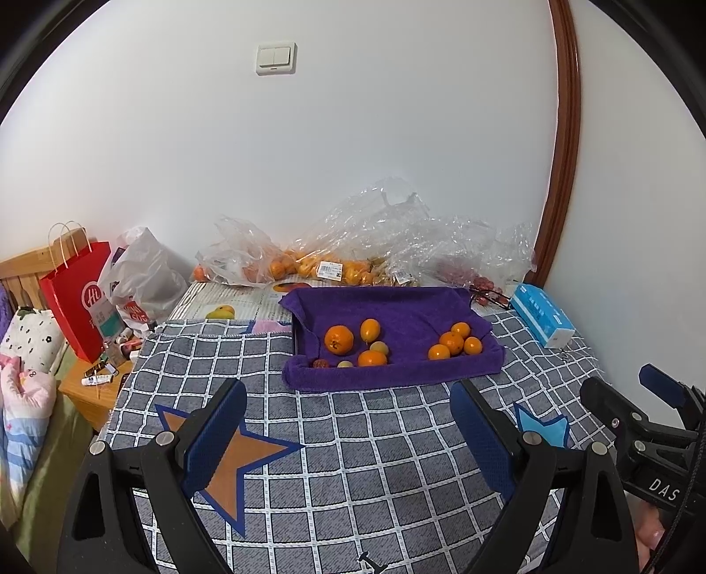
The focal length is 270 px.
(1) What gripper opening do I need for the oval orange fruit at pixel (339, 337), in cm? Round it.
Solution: Just about 4 centimetres.
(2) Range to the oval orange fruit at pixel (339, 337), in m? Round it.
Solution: I'd say 0.39 metres.
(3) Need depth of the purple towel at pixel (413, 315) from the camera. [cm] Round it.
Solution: 51 centimetres.
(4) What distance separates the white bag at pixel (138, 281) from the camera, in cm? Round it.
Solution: 49 centimetres.
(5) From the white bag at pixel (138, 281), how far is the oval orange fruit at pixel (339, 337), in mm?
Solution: Around 494 millimetres.
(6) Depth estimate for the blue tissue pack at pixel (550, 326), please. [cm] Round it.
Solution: Approximately 43 centimetres.
